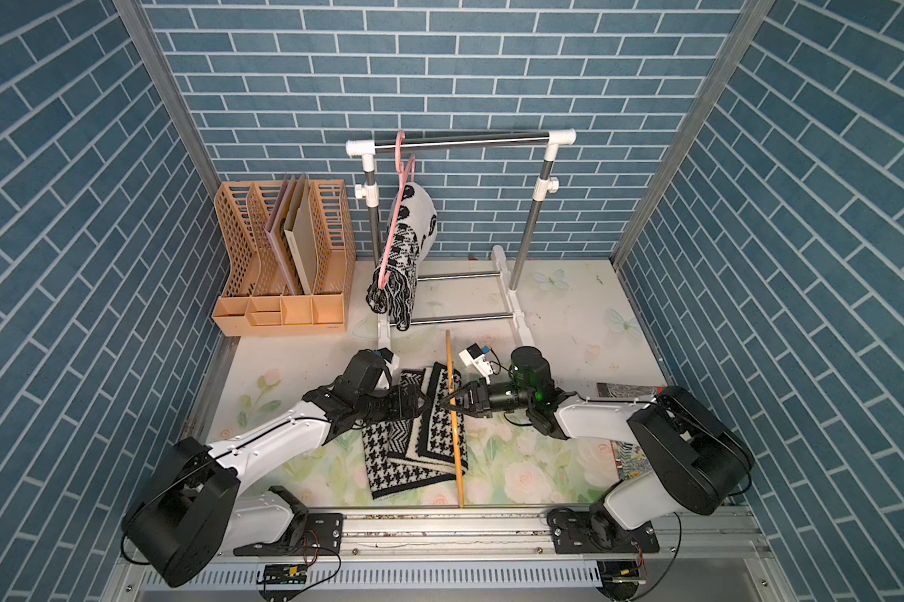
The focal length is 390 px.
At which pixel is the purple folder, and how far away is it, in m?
(282, 246), 0.919 m
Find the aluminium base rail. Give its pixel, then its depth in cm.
(698, 558), 74.4 cm
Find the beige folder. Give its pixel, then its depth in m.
(300, 236), 0.894 m
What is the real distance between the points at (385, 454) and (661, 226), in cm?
93.9
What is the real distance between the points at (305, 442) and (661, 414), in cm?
49.3
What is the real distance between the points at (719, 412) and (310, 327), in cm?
98.3
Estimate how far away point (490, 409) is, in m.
0.735
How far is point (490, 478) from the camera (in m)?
0.821
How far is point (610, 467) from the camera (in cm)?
83.6
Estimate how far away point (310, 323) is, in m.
1.019
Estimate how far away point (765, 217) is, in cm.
74.2
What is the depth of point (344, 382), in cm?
67.3
